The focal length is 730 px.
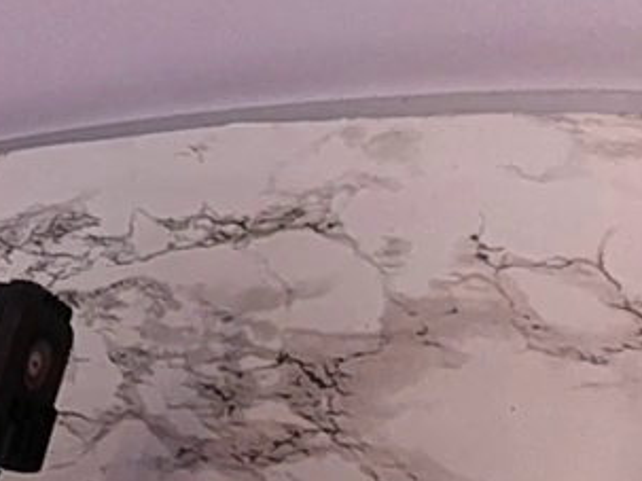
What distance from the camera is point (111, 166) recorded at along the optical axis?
0.414 metres

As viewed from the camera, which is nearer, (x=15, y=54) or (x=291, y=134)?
(x=291, y=134)

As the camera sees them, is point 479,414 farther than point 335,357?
No

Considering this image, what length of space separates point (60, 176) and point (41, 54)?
0.274ft

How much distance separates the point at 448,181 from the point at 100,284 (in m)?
0.177

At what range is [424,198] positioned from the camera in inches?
12.48

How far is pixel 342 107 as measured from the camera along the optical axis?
0.386 m

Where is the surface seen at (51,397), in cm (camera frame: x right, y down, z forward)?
(-8.2, 4.7, 20.8)

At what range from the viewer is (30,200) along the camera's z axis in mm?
426

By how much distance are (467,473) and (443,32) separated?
21.0 centimetres

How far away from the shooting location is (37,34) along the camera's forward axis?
419 millimetres

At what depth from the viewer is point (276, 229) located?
1.104ft

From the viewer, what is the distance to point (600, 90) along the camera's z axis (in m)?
0.331

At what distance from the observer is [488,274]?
0.283 m

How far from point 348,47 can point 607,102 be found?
0.132 meters

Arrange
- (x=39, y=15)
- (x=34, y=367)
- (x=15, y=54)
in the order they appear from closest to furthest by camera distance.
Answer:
(x=34, y=367) < (x=39, y=15) < (x=15, y=54)

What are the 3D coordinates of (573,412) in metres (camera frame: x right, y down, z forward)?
(0.088, 0.056, 0.237)

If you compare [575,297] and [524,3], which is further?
[524,3]

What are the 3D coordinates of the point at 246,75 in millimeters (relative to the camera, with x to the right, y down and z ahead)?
(-40, -94, 407)

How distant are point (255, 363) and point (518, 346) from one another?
0.348ft

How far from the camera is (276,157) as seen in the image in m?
0.367

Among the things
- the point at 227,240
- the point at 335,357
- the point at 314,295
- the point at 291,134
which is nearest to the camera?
the point at 335,357

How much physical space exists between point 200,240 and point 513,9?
0.185 meters
